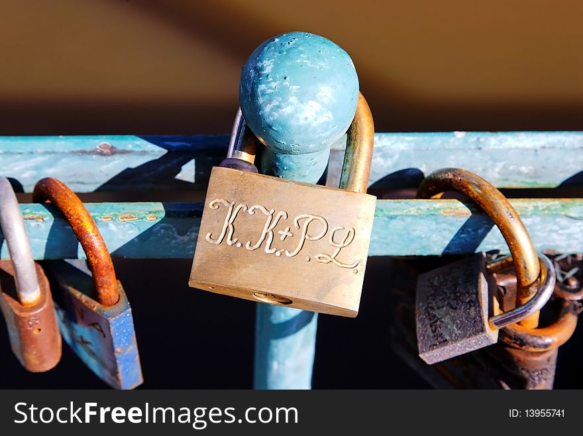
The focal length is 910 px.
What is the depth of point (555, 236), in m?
0.283
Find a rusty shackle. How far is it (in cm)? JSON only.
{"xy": [500, 219], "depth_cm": 27.2}
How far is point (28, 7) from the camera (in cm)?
43.8
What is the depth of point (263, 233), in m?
0.261
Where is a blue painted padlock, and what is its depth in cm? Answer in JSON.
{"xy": [93, 297], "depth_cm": 29.4}
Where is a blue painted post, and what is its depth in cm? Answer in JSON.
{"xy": [300, 151], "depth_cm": 24.8}
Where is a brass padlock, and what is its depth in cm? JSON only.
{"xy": [289, 231], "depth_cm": 26.1}
